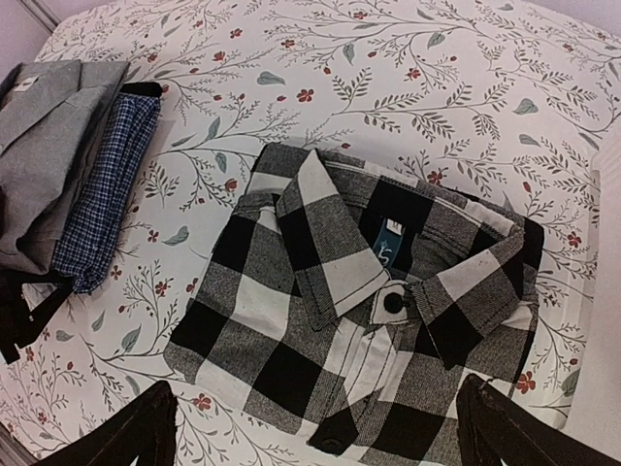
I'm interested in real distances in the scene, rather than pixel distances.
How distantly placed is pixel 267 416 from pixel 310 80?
0.951ft

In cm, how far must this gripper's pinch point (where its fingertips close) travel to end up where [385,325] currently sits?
10.6

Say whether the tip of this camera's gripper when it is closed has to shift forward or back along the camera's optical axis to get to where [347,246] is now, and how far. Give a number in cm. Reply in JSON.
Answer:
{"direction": "forward", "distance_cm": 9.8}

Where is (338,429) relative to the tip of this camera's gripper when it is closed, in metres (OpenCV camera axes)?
(0.014, 0.067, 0.082)

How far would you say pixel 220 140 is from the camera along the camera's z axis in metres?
0.297

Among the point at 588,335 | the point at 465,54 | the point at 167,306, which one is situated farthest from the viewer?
the point at 465,54

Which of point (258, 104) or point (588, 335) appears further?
point (258, 104)

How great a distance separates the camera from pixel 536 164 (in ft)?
0.802

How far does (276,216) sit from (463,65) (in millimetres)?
245

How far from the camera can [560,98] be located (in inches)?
10.12

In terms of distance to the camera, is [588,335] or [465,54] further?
[465,54]

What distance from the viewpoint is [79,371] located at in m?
0.258

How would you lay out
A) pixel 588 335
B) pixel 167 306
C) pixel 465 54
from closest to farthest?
pixel 588 335
pixel 167 306
pixel 465 54

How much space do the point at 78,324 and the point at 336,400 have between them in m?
0.271

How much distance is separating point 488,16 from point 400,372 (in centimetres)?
39.2

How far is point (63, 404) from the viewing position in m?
0.250

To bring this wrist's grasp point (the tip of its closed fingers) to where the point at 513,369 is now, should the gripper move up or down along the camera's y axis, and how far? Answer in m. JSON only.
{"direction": "down", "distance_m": 0.037}

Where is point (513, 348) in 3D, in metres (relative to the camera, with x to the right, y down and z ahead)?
(0.131, 0.076, 0.179)

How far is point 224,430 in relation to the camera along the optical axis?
227 millimetres

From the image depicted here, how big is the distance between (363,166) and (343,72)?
0.138 metres

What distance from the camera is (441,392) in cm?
17.9

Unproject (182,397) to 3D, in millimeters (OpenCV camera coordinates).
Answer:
(-108, 139, 238)

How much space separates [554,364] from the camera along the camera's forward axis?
0.200 metres

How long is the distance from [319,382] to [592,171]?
30.5 centimetres

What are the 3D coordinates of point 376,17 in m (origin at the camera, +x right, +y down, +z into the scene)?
(0.073, -0.239, 0.314)

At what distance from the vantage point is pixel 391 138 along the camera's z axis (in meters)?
0.271
